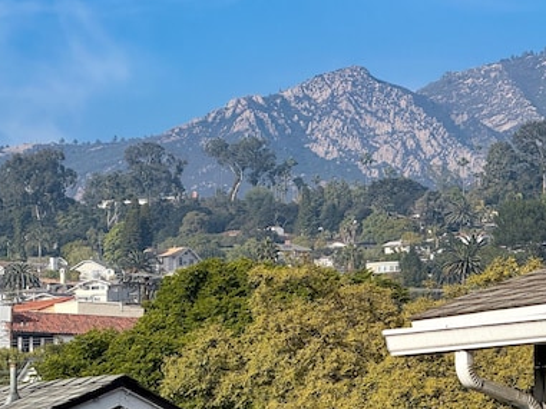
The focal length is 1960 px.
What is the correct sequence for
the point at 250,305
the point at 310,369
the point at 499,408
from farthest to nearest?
1. the point at 250,305
2. the point at 310,369
3. the point at 499,408

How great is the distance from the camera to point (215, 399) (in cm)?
7024

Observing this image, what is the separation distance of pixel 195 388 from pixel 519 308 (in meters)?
60.6

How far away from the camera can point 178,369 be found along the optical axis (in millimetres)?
73486

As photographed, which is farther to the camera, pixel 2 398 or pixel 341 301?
pixel 341 301

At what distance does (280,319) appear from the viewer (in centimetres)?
6759

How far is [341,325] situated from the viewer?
66.8 meters

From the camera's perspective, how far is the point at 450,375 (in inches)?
2296

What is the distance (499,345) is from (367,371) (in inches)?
2045

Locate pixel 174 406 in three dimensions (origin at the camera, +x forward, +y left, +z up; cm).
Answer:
(1313, 66, -136)

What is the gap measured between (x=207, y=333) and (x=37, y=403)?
204 ft

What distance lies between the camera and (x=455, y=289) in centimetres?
6839

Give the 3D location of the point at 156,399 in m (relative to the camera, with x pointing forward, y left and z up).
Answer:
(13.03, 0.77, -1.30)

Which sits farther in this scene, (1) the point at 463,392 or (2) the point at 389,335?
(1) the point at 463,392

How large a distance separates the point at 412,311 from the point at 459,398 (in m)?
8.03

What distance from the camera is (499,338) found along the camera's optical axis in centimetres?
1186

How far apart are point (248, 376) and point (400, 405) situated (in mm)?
12304

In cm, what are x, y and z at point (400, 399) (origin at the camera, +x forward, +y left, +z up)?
(5669, -368, -565)

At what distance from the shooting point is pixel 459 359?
40.1 feet

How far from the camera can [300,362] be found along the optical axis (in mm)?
65662

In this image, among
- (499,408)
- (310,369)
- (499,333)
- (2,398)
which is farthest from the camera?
(310,369)

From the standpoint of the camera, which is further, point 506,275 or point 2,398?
point 506,275

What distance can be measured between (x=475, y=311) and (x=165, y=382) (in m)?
61.2
